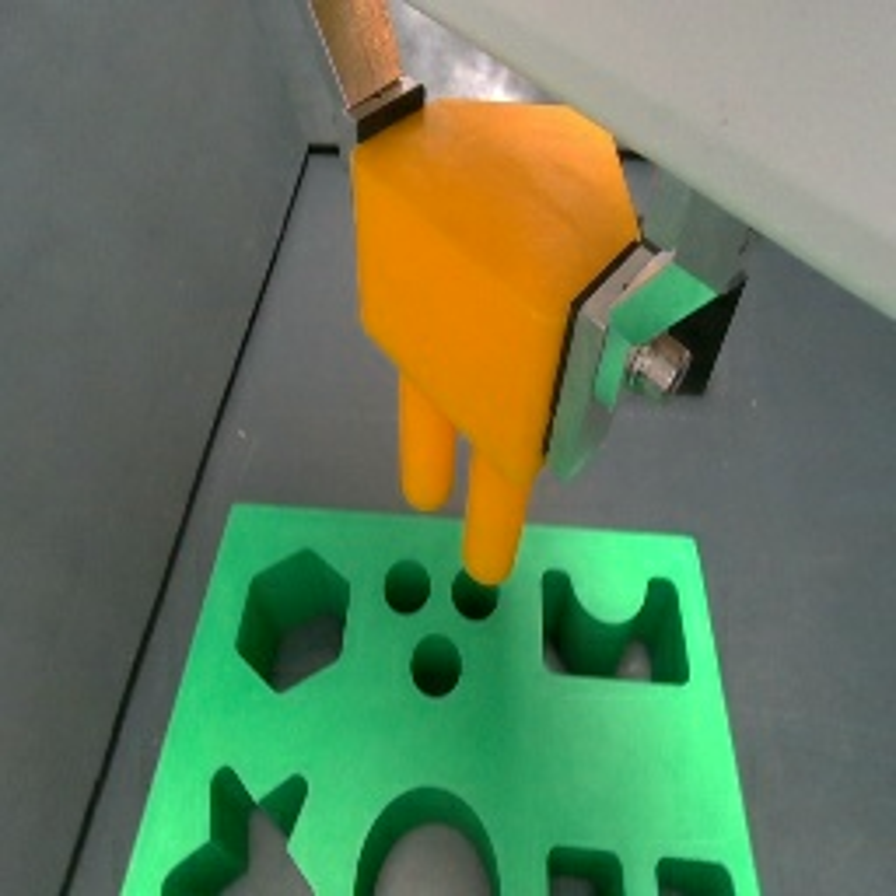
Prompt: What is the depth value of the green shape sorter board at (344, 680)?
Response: From the viewpoint of this photo, the green shape sorter board at (344, 680) is 23.3 centimeters away.

